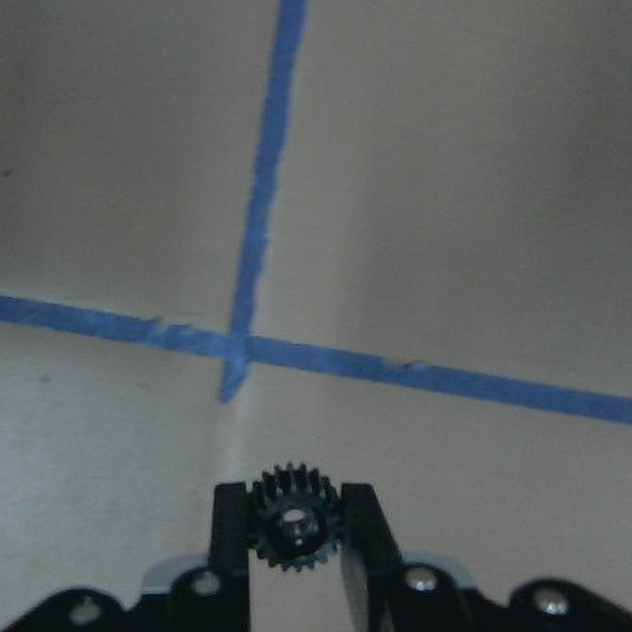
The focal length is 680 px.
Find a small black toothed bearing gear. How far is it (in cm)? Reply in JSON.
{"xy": [296, 529], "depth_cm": 15.2}
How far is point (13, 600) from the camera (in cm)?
26.4
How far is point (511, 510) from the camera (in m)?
0.26
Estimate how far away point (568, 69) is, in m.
0.24
